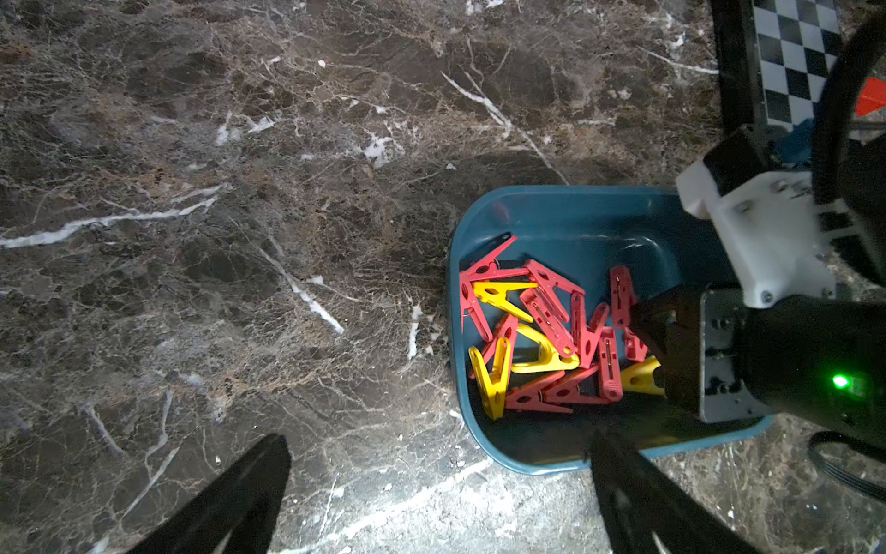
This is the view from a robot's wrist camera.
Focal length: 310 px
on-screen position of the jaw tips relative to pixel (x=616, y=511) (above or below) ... above
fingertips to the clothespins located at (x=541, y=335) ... 171mm
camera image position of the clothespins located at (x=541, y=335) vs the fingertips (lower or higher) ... higher
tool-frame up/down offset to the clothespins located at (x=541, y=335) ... down: 66mm
